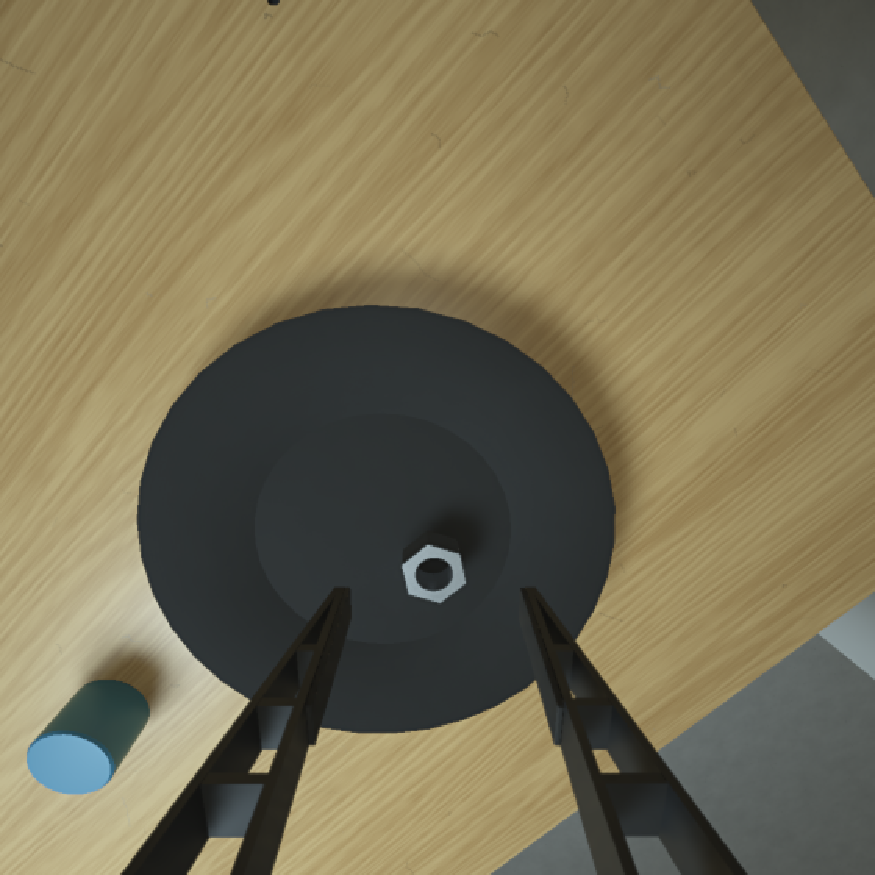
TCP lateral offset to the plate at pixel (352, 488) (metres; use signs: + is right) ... -0.04
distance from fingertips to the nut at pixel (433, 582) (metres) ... 0.10
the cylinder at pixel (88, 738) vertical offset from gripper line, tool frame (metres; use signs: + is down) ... 0.11
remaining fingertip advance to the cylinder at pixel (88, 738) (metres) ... 0.06
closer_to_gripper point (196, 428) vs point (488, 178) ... point (196, 428)
